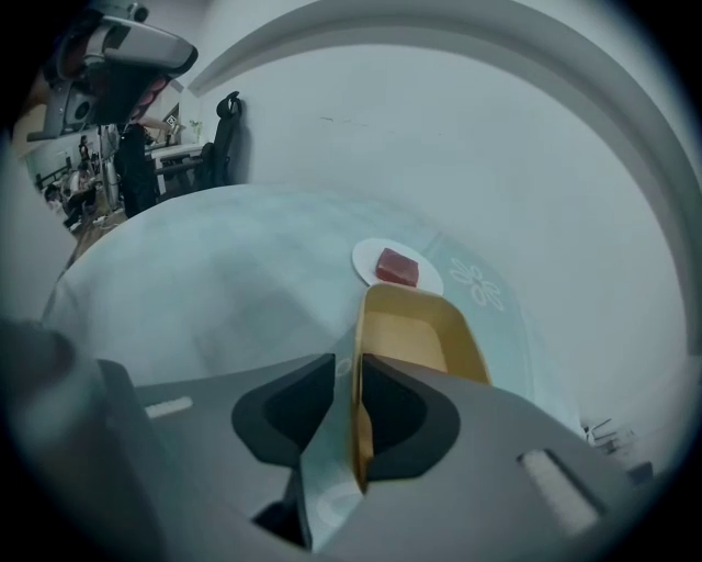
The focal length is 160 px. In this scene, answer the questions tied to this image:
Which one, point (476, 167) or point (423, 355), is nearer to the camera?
point (423, 355)

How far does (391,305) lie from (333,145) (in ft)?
2.370

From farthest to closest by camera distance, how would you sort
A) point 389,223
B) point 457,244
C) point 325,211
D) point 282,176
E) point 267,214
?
point 282,176 > point 457,244 > point 389,223 > point 325,211 > point 267,214

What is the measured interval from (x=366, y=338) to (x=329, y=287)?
0.090m

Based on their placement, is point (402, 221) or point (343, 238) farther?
point (402, 221)

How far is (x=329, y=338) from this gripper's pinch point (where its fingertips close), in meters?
0.054

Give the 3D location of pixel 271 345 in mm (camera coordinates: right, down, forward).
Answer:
(-74, 62, 138)

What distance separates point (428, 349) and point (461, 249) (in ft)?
1.364

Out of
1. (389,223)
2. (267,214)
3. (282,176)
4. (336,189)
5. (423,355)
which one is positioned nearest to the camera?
(423,355)

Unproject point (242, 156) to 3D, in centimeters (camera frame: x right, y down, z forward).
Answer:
(-77.5, -86.6, 89.8)

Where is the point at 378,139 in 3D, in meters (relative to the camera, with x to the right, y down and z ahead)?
(0.096, -0.490, 0.485)

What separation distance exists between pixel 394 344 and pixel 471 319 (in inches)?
6.96

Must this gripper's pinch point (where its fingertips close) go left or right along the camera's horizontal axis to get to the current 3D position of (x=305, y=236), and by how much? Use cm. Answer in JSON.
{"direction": "left", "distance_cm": 7.2}

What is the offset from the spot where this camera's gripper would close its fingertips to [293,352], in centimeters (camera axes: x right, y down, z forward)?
(-4.6, 1.5, 3.2)

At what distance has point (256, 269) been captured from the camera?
0.639 feet

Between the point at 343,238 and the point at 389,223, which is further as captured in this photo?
the point at 389,223

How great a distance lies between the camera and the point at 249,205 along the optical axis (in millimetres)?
307

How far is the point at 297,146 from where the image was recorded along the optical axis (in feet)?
2.162

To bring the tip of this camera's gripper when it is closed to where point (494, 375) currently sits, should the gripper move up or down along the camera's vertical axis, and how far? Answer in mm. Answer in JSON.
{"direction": "down", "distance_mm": 77}

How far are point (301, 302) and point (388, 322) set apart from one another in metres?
0.097

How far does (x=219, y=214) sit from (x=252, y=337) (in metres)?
0.271

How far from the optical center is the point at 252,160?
2.836 feet

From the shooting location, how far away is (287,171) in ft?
2.479

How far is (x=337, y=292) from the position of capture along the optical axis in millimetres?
204

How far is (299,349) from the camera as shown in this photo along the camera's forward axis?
0.142 meters

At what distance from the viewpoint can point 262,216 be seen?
287mm

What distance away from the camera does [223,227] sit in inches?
9.24
